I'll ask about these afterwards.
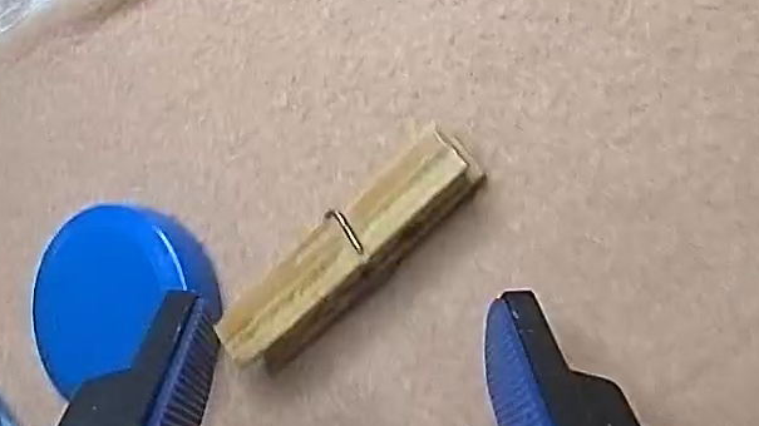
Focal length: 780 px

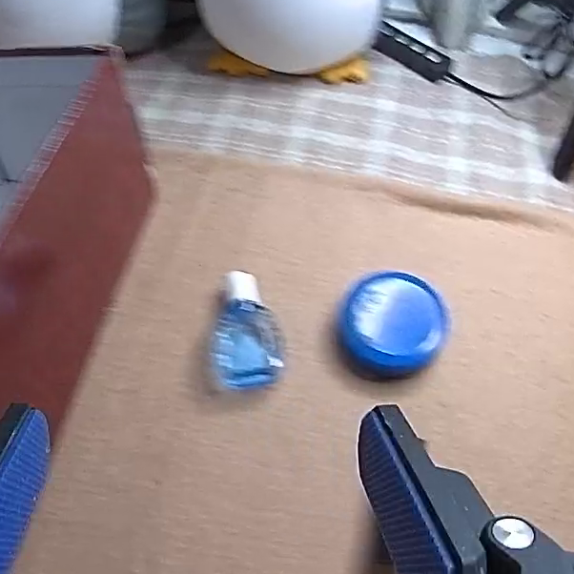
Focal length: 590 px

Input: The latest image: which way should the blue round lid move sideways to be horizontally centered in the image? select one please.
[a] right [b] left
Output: [b]
